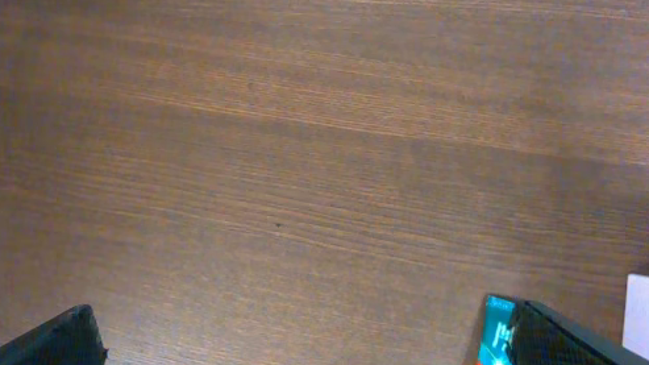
1. Tell me if the surface at (207,40) is beyond 20 cm from the camera.
[1] No
[2] Yes
[2] Yes
2. How far away from the viewer does the surface at (436,34) sit?
[1] 64 cm
[2] 110 cm
[3] 22 cm
[4] 38 cm
[4] 38 cm
3. Please tell me the depth of the surface at (456,137) as seen from the camera.
[1] 37 cm
[2] 69 cm
[1] 37 cm
4. For this image, determine the depth of the surface at (281,131).
[1] 19 cm
[2] 38 cm
[2] 38 cm
5. Is the surface at (624,225) less than 17 cm from the camera?
[1] No
[2] Yes
[1] No
6. At what distance from the camera does the surface at (511,223) appear?
[1] 51 cm
[2] 35 cm
[2] 35 cm
7. Could you check if the surface at (120,132) is closer to the camera than 20 cm?
[1] No
[2] Yes
[1] No
